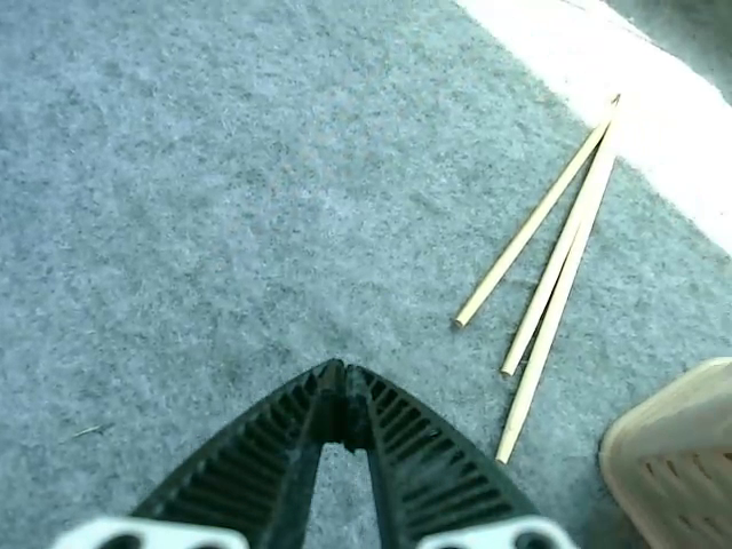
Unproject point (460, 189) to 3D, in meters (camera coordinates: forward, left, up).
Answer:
(0.235, -0.037, 0.039)

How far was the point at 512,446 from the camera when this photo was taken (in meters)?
0.178

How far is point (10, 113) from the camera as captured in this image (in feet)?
0.719

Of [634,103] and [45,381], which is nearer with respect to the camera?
[45,381]

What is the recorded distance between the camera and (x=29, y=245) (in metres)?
0.190

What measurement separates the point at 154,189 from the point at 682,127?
0.270m

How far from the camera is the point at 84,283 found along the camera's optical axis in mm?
186

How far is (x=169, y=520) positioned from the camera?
78mm

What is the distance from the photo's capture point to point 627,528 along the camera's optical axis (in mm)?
172

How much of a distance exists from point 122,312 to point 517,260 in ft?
0.509

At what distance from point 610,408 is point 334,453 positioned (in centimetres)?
10.3

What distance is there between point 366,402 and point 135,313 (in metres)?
0.109

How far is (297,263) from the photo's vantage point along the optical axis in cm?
20.3

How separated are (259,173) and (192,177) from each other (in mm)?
27

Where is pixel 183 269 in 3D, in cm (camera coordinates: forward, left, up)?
(19.5, 7.4, 0.2)

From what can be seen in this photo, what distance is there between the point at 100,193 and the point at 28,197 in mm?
26

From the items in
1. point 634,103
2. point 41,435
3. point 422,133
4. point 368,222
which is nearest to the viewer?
point 41,435

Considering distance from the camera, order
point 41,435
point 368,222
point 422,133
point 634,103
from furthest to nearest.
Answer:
point 634,103
point 422,133
point 368,222
point 41,435

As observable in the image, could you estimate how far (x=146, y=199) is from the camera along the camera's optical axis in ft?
0.682

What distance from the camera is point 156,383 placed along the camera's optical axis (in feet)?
0.564

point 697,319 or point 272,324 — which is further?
point 697,319

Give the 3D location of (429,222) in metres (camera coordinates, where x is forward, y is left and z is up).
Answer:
(0.223, -0.022, 0.023)

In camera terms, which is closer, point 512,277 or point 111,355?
point 111,355
